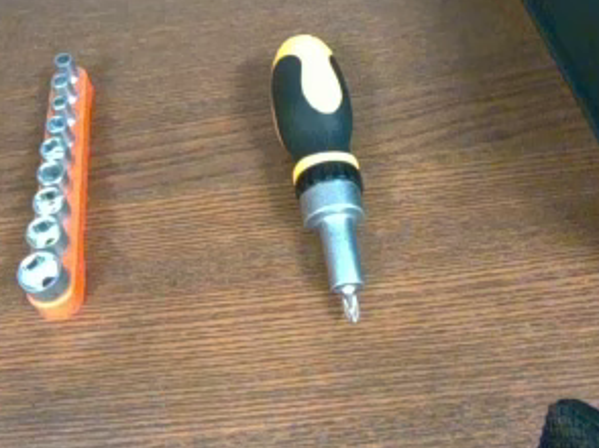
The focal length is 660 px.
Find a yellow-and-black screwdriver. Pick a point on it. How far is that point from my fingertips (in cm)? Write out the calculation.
Where the fingertips would meet: at (224, 439), depth ≈ 9.5 cm
Yellow-and-black screwdriver: at (308, 90), depth ≈ 24.9 cm
Ahead = object depth − fingertip depth = 24.9 − 9.5 = 15.4 cm
Right of the fingertips ≈ 3.0 cm
Down from the fingertips ≈ -7.7 cm
Distance = √(ahead² + right² + down²) = √(15.4² + 3.0² + (-7.7)²) = 17.5 cm
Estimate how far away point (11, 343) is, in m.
0.237
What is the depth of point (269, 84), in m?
0.294
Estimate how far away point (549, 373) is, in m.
0.208
